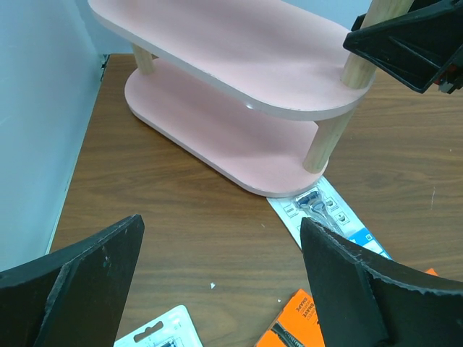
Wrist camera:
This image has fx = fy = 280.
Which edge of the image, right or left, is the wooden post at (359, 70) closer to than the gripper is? right
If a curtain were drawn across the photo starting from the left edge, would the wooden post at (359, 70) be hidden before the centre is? no
